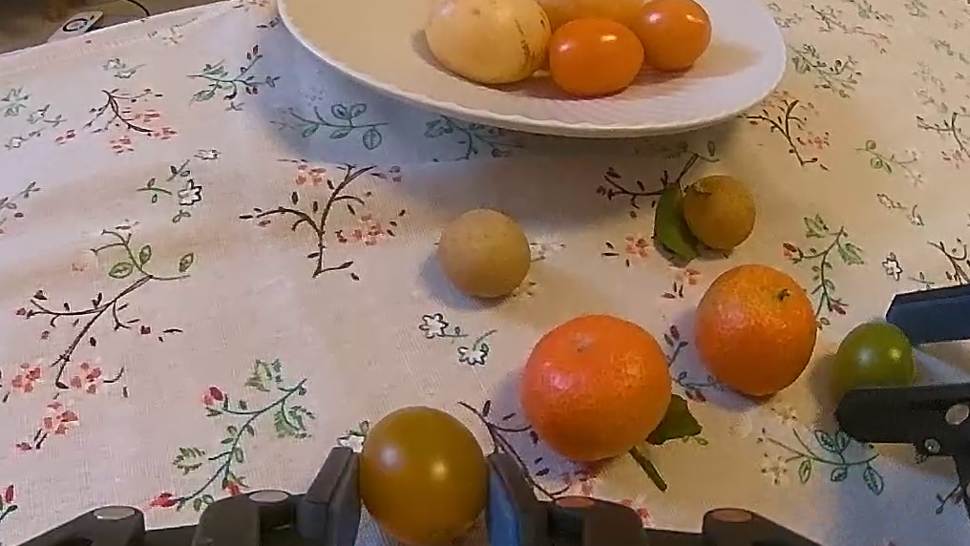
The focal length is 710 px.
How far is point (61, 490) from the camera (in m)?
0.17
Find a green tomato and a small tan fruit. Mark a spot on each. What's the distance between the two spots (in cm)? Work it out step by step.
Green tomato: at (874, 356), depth ≈ 18.2 cm
Small tan fruit: at (481, 252), depth ≈ 20.7 cm
Offset in the image plane ≈ 12.2 cm
Depth offset = 20.7 − 18.2 = 2.5 cm
Straight-line distance = √(offset in the image plane² + depth offset²) = √(12.2² + 2.5²) = 12.5 cm
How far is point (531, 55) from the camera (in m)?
0.26
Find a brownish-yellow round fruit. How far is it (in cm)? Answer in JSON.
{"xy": [715, 205], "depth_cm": 22.5}
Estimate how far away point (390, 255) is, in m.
0.23
